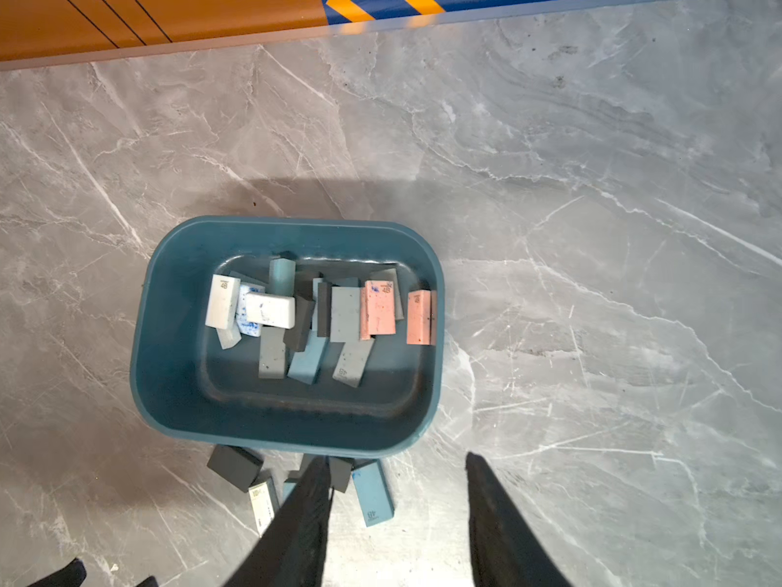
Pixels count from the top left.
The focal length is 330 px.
Should the camera swing left or right to bring the black eraser at (237, 465) toward the centre of the view?
Answer:
Left
From the camera's view, does the black eraser at (237, 465) add to the count of things on the gripper's right side?
Answer:
No
